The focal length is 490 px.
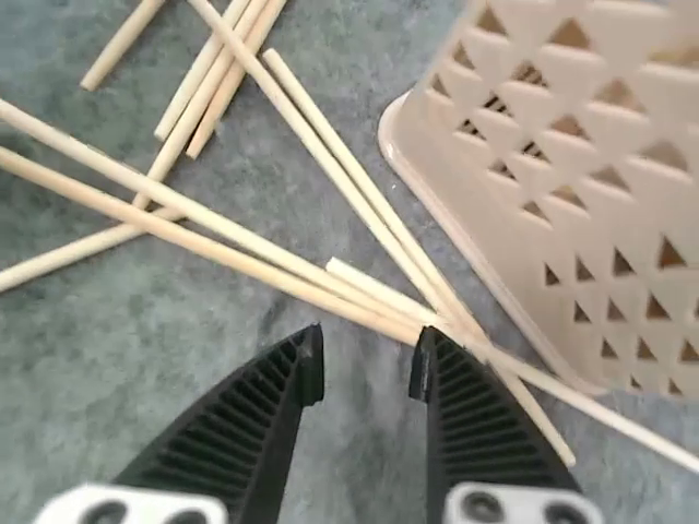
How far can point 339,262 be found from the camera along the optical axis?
0.183m

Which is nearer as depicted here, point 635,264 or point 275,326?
point 635,264

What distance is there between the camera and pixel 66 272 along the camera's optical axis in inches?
6.35

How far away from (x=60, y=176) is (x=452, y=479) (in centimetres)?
15.4

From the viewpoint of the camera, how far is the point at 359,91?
7.67 inches

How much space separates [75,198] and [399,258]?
0.114m

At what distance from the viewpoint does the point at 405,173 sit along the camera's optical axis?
0.194 m

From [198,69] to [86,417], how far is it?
12.6 centimetres

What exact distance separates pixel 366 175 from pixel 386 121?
0.023 meters

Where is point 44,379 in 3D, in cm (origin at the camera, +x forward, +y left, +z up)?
(15.5, 9.9, -3.6)

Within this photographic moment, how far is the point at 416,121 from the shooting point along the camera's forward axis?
6.80 inches

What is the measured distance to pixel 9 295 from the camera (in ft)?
0.512

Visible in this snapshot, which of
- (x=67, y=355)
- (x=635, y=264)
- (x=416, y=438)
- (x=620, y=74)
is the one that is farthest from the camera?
(x=416, y=438)

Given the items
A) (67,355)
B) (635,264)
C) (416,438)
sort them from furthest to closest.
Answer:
(416,438), (67,355), (635,264)

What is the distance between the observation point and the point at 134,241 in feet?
0.551

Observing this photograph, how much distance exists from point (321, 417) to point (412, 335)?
0.044 meters

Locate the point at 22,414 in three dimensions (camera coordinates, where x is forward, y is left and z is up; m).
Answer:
(0.151, 0.104, -0.046)

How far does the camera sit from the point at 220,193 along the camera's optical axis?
0.179 m

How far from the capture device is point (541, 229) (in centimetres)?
15.6

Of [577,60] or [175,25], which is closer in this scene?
[577,60]

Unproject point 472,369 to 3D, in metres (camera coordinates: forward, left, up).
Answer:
(0.115, -0.026, -0.025)

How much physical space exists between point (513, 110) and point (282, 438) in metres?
0.104

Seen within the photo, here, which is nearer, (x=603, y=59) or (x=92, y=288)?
(x=603, y=59)
